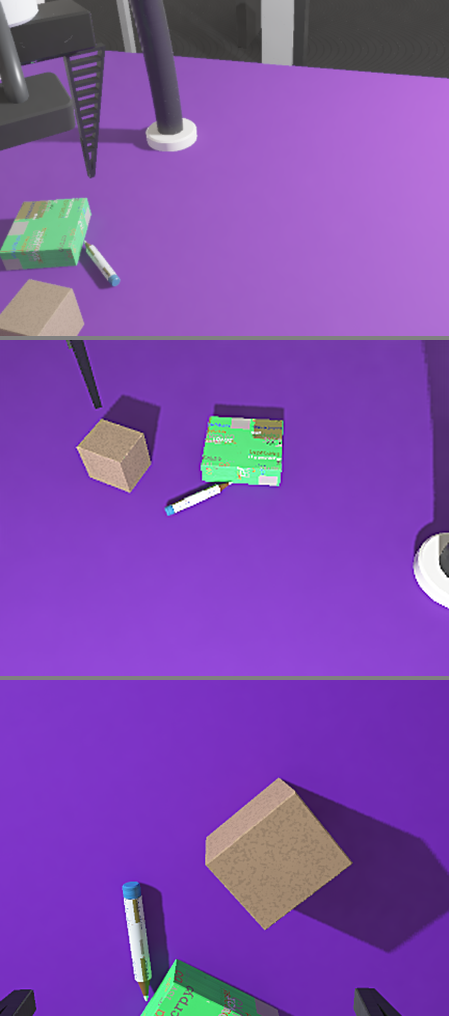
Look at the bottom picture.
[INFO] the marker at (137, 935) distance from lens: 12.5 inches
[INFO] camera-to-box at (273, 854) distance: 9.9 inches
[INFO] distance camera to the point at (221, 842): 10.5 inches
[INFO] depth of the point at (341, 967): 13.5 inches
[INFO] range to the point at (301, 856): 9.9 inches
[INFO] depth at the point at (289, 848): 9.8 inches
